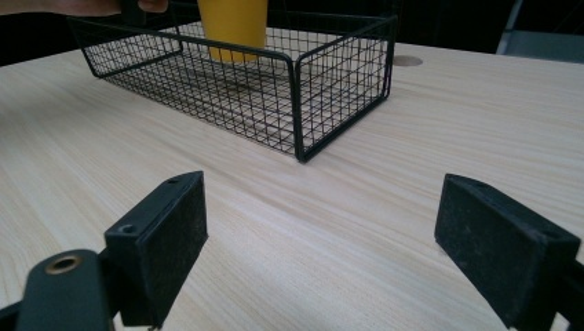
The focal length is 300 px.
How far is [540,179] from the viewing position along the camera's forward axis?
193 millimetres

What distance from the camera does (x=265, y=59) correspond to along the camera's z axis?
44.0 centimetres

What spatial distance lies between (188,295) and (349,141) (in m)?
0.163

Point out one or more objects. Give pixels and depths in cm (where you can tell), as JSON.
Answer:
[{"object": "basket", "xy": [276, 76]}, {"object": "cup", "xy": [234, 26], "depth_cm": 28.3}]

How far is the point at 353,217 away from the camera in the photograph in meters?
0.178

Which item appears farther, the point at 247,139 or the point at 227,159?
the point at 247,139

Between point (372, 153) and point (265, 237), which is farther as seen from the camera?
point (372, 153)

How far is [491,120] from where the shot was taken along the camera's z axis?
0.259m

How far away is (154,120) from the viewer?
0.299 meters

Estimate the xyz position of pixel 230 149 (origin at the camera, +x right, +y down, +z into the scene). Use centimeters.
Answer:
(-5.0, -1.3, 24.6)

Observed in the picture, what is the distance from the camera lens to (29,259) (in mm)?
166

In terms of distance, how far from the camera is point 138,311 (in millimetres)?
64

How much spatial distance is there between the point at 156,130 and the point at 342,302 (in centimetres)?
23.1

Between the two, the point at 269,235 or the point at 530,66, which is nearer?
the point at 269,235

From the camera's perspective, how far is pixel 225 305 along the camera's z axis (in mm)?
138

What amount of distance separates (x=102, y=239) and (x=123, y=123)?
0.532ft

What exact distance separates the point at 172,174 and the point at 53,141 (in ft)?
0.479

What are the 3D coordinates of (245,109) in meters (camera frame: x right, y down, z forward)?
(-0.046, -0.056, 0.303)
